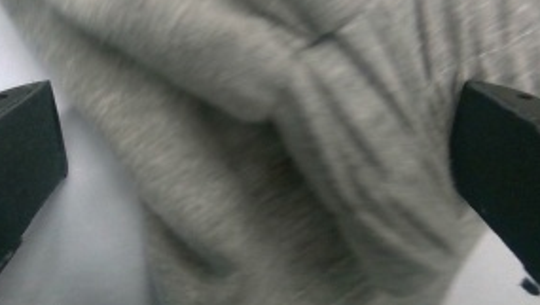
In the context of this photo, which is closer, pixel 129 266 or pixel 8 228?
pixel 8 228

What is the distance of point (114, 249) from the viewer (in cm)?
9.3

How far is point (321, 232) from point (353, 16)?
4.3 cm

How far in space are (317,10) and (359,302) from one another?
0.197 ft

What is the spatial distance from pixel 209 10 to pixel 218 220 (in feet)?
0.131

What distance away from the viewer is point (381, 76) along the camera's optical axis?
0.261 ft

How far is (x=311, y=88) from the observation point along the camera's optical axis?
0.254 feet

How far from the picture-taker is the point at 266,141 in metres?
0.081

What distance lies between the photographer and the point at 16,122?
0.232 ft

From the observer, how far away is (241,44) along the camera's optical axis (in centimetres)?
7.5

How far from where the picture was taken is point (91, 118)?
0.261 feet

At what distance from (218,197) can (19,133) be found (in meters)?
0.039

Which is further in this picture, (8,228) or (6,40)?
(6,40)

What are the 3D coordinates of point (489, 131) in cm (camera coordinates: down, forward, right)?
(-0.4, 7.7, 3.8)

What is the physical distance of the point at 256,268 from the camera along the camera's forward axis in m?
0.083

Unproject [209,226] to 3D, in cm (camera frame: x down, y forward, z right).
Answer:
(1.4, 7.9, -1.2)

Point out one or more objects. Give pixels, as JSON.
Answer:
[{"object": "garment", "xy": [268, 116]}]
